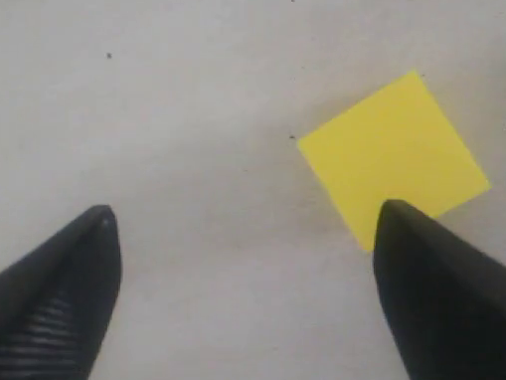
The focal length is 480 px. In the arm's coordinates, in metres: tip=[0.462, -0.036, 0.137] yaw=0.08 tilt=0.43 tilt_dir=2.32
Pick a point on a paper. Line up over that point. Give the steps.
Paper: pixel (392, 147)
Where the gripper would land: (311, 192)
Gap right in the image ≈ 0.042 m
Gap up in the image ≈ 0.029 m
Image right, in the arm's axes = (cos(yaw), sin(yaw)) = (cos(0.08), sin(0.08)) = (0.997, 0.080)
Image up, in the arm's axes = (-sin(yaw), cos(yaw)) = (-0.080, 0.997)
Move = gap right × image right + gap up × image up = 0.042 × (0.997, 0.080) + 0.029 × (-0.080, 0.997) = (0.040, 0.032) m
Goal = tip + move = (0.462, -0.036) + (0.040, 0.032) = (0.502, -0.004) m
Length of the move = √(0.040² + 0.032²) = 0.051 m
Lined up before the move (within 0.02 m)? 0.051 ≥ 0.02, so no
